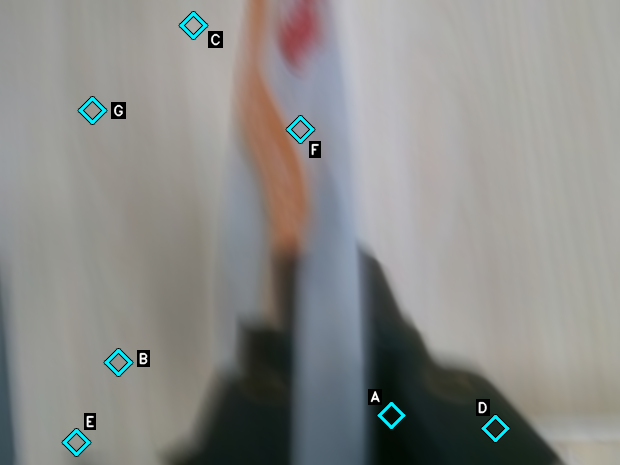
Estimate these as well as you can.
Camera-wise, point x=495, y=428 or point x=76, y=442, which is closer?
Point x=495, y=428.
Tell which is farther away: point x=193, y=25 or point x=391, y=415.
Point x=193, y=25.
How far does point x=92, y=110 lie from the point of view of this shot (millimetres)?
315mm.
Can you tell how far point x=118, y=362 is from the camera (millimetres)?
306mm.
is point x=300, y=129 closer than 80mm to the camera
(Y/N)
N.
